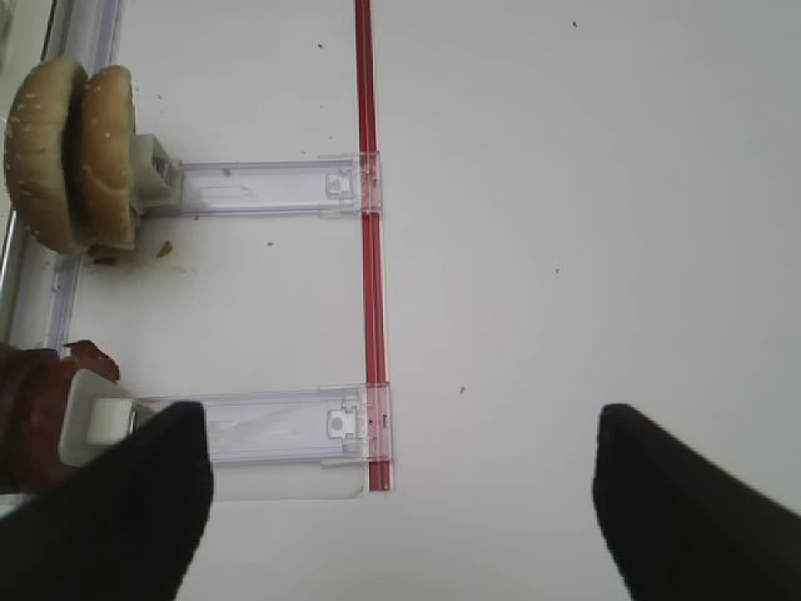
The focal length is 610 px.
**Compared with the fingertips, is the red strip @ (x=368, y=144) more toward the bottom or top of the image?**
Top.

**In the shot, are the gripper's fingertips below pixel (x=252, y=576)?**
No.

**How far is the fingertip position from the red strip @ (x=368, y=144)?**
27.6 cm.

